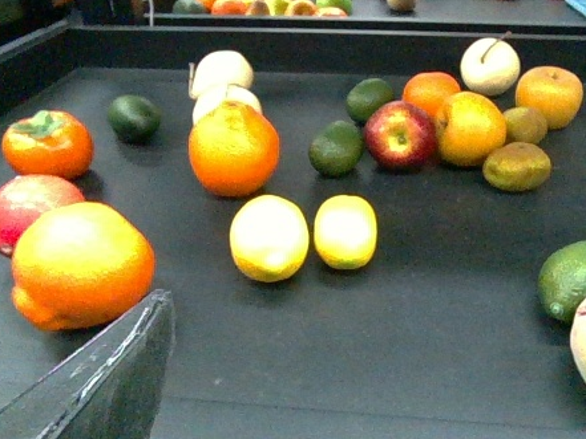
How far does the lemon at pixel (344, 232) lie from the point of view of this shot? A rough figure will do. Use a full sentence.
The distance between the lens and the lemon at pixel (344, 232) is 47 cm.
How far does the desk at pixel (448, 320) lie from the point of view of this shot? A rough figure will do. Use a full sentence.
The distance between the lens and the desk at pixel (448, 320) is 43 cm.
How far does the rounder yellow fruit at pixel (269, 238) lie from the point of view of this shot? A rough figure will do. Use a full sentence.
The distance between the lens and the rounder yellow fruit at pixel (269, 238) is 45 cm.
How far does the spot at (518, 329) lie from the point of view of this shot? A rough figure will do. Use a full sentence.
The distance between the lens and the spot at (518, 329) is 41 cm.
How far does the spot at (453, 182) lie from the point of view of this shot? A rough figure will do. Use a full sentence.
The distance between the lens and the spot at (453, 182) is 61 cm.
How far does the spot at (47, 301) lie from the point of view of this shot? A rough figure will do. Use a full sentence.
The distance between the lens and the spot at (47, 301) is 40 cm.
